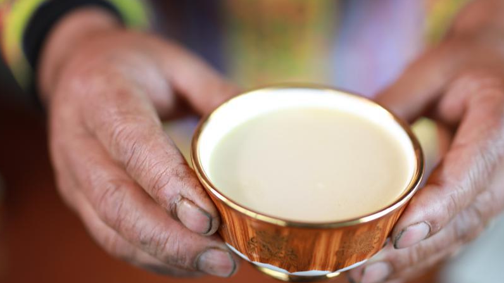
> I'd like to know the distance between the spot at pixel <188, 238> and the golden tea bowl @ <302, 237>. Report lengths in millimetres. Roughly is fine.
roughly 67 mm
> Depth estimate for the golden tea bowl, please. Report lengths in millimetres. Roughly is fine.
roughly 379 mm
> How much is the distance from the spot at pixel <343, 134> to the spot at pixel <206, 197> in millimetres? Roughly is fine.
roughly 98 mm
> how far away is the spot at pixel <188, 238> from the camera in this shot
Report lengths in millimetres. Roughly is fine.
roughly 415 mm
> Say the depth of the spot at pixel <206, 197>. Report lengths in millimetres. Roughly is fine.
roughly 400 mm
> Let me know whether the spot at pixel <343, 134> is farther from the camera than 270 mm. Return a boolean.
true
